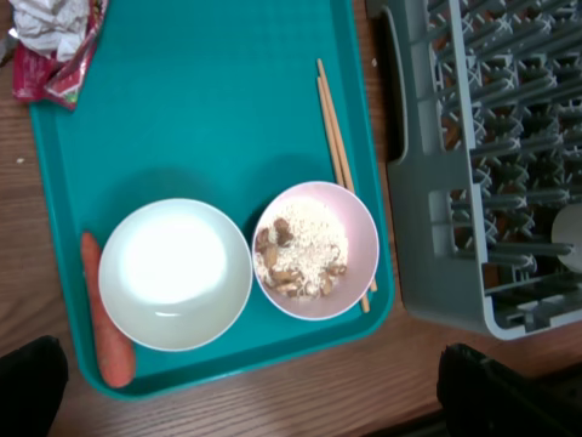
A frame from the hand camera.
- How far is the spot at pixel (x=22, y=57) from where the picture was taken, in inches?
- About 11.1 in from the camera.
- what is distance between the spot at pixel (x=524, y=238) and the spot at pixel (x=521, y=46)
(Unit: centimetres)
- roughly 21.7 cm
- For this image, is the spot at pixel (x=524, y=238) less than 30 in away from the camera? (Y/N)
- Y
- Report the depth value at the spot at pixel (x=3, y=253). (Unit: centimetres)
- Estimated at 29.9 cm.
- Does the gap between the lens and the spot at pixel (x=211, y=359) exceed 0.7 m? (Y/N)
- N
